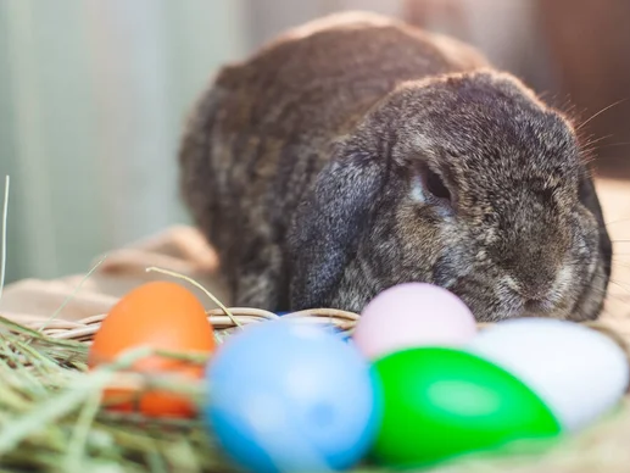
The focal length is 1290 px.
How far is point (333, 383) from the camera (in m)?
0.394
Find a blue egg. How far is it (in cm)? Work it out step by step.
Location: (291, 400)
Endpoints: (206, 374), (379, 423)
Apparent size = √((379 − 206)² + (423 − 374)²) = 180 px
Actual size ≈ 5.5 cm
Distance from the camera = focal length × actual size ÷ apparent size = 1290 × 5.5 ÷ 180 = 39.4 cm
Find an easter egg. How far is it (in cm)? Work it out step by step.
Location: (451, 406)
Endpoints: (385, 404), (551, 413)
Apparent size = √((551 − 385)² + (413 − 404)²) = 166 px
Actual size ≈ 5.2 cm
Distance from the camera = focal length × actual size ÷ apparent size = 1290 × 5.2 ÷ 166 = 40.4 cm
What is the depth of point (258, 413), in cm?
38.5
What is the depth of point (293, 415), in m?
0.386
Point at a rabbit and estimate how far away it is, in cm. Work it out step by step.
Location: (390, 177)
Endpoints: (185, 129), (606, 232)
Apparent size = √((606 − 185)² + (232 − 129)²) = 433 px
Actual size ≈ 19.8 cm
Distance from the camera = focal length × actual size ÷ apparent size = 1290 × 19.8 ÷ 433 = 59.0 cm
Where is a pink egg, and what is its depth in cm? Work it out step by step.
Location: (413, 320)
Endpoints: (356, 327), (472, 313)
Apparent size = √((472 − 356)² + (327 − 313)²) = 117 px
Actual size ≈ 4.3 cm
Distance from the camera = focal length × actual size ÷ apparent size = 1290 × 4.3 ÷ 117 = 47.4 cm
